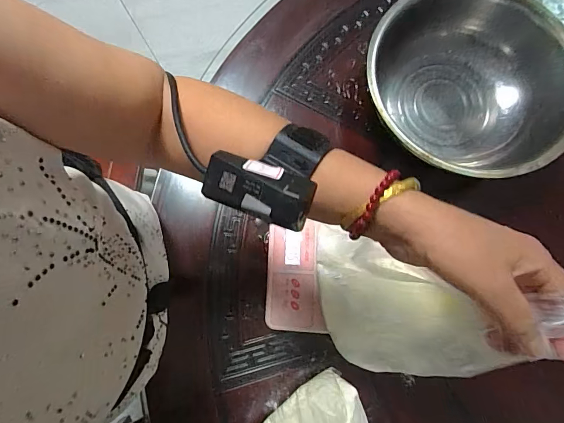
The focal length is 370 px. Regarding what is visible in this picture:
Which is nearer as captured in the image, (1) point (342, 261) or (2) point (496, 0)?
(1) point (342, 261)

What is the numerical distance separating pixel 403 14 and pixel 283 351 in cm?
50.2

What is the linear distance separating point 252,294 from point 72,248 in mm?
345

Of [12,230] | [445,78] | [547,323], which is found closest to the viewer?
[12,230]

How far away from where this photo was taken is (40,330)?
199mm

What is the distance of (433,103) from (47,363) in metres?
0.595

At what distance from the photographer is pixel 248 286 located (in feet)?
1.761

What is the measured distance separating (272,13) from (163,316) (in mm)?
512

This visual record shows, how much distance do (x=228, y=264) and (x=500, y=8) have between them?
52.8 cm

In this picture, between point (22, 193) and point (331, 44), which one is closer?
point (22, 193)

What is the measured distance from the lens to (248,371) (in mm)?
513

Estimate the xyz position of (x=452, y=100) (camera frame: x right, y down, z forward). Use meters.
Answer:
(0.265, -0.175, 0.592)

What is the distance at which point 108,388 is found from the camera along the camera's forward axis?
0.281 m

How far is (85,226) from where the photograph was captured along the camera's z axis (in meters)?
0.227

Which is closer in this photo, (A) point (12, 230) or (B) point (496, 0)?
(A) point (12, 230)

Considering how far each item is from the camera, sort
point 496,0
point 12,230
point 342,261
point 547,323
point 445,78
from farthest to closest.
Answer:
1. point 445,78
2. point 496,0
3. point 342,261
4. point 547,323
5. point 12,230

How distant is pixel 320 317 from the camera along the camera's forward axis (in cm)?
49.9

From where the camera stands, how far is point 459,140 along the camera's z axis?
0.585 meters

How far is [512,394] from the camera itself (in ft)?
1.974

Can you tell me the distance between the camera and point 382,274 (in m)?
0.346

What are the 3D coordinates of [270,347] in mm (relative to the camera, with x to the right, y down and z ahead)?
(-17, 189, 522)

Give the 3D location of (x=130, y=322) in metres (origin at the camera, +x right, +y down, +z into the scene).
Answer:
(-0.124, 0.090, 0.299)

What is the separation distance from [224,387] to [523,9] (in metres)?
0.658
